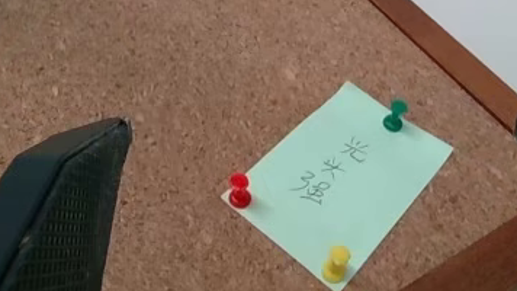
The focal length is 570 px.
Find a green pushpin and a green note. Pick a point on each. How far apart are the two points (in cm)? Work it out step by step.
Green pushpin: at (398, 108), depth ≈ 22.2 cm
Green note: at (340, 181), depth ≈ 20.8 cm
Gap in the image plane ≈ 3.6 cm
Depth gap = 22.2 - 20.8 = 1.4 cm
Distance = sqrt(gap in the image plane^2 + depth gap^2) = sqrt(3.6^2 + 1.4^2) = 3.9 cm
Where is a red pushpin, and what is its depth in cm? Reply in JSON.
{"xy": [240, 198], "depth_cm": 19.6}
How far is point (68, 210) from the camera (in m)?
0.074
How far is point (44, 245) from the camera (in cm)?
6.7
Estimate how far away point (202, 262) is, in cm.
18.1
